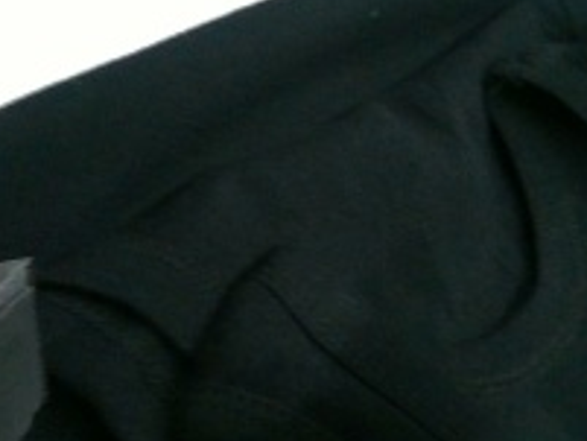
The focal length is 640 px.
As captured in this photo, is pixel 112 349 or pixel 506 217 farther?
pixel 506 217

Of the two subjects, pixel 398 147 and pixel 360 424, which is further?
pixel 398 147

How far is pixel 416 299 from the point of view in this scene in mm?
165

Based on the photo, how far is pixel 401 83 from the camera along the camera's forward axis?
21.2 cm

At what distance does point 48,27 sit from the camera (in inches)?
6.94

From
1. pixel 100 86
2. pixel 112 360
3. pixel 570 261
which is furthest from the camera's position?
pixel 570 261

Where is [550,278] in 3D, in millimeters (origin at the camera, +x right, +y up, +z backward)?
(75, -17, -187)

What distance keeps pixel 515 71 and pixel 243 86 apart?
10.1 cm

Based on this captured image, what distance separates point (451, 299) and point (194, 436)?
0.079 metres

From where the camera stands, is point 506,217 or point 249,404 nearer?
point 249,404

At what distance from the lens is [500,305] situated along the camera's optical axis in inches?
6.93

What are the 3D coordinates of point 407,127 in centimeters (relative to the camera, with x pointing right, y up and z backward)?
(3.5, 2.9, -20.1)

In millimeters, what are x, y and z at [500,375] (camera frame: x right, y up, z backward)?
(53, -40, -162)

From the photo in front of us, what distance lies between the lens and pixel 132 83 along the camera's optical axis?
0.170m

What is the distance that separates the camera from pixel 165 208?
153 millimetres

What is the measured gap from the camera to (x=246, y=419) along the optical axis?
13.0cm

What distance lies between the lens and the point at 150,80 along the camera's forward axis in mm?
173

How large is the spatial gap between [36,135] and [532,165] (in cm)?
15.2

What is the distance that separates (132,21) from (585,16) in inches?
7.28

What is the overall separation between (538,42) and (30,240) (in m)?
0.199

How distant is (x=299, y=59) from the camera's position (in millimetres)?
200

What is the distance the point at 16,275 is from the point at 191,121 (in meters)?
0.094

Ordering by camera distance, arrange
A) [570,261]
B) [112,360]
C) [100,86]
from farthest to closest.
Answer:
[570,261] → [100,86] → [112,360]
